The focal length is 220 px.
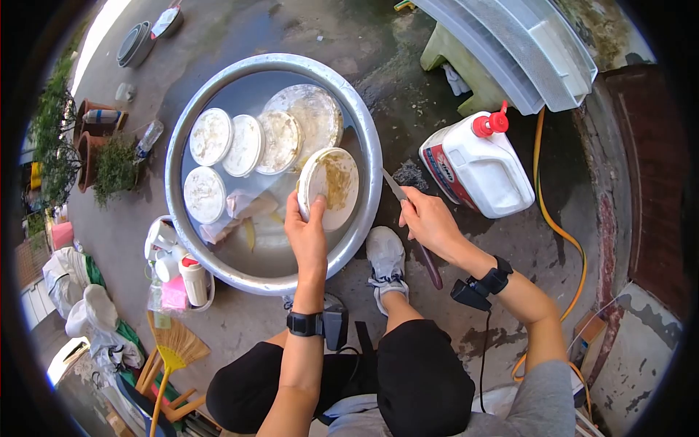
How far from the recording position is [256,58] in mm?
354

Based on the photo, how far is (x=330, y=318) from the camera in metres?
0.298

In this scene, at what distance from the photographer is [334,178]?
37.0cm

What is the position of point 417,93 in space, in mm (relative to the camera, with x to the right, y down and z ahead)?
(162, -348, 501)

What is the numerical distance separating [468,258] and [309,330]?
249 mm

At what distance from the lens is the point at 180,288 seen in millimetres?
527

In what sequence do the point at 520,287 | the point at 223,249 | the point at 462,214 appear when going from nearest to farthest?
the point at 520,287
the point at 223,249
the point at 462,214

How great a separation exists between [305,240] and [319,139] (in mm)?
231

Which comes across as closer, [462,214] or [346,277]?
[462,214]

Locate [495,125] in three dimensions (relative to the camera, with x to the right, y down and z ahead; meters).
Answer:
(0.189, -0.135, 0.235)

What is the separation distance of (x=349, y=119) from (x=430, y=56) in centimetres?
27.5

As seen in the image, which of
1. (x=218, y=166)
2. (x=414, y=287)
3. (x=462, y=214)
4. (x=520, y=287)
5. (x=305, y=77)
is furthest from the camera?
(x=414, y=287)

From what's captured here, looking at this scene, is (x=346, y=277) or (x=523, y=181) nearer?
(x=523, y=181)

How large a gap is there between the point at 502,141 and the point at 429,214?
17.4 cm

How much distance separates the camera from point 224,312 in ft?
2.289

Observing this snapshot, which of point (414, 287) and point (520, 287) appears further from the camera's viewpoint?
point (414, 287)

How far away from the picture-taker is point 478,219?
56.4cm

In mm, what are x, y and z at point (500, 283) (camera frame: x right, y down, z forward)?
(202, 81, 257)

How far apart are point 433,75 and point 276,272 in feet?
2.274

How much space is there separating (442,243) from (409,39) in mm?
581

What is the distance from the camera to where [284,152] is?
0.440 meters

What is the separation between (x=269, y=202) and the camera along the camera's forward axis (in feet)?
1.818

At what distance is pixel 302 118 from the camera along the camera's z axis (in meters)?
0.422
